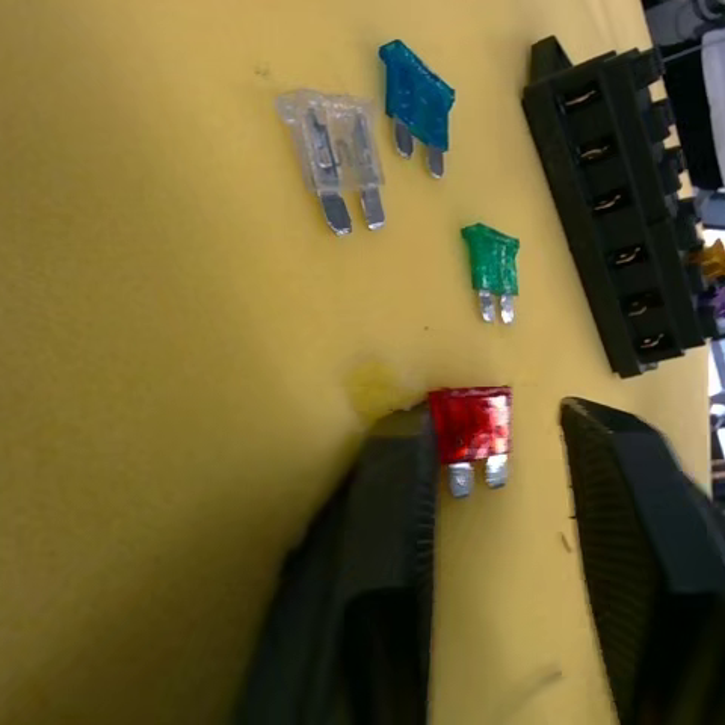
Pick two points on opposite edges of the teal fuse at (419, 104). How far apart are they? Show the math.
True span ≈ 2.2 cm
Edge pixels: (413, 49), (428, 169)
Apparent span = sqrt((428 - 413)^2 + (169 - 49)^2) = 121 px
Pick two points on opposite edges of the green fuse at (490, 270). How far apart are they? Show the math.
True span ≈ 2.0 cm
Edge pixels: (490, 227), (490, 322)
Apparent span = 322 - 227 = 95 px
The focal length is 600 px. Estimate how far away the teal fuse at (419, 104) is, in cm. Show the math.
Distance = focal length * true span / apparent span = 600 * 2.2 / 121 = 10.9 cm
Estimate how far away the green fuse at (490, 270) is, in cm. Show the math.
Distance = focal length * true span / apparent span = 600 * 2.0 / 95 = 12.6 cm
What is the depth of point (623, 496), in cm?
6.9
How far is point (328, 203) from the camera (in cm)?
8.8
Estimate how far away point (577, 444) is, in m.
0.096
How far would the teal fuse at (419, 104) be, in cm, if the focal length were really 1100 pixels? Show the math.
Distance = focal length * true span / apparent span = 1100 * 2.2 / 121 = 20.0 cm
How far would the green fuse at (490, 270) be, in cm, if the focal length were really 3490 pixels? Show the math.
Distance = focal length * true span / apparent span = 3490 * 2.0 / 95 = 73.5 cm
